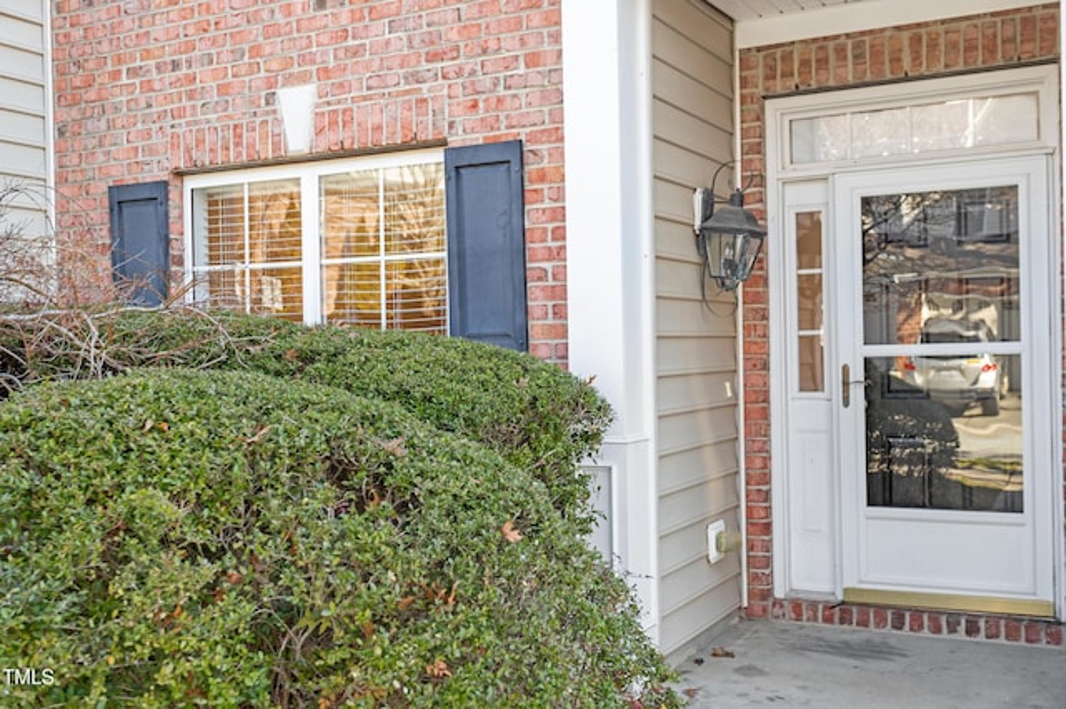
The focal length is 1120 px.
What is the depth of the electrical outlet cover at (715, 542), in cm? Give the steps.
Edge pixels: (716, 520), (717, 562)
Actual size: about 18.6 cm
Size in the image = sqrt((717 - 716)^2 + (562 - 520)^2) = 42 px
Depth = focal length * actual size / size in the image = 1120 * 18.6 / 42 = 496.0 cm
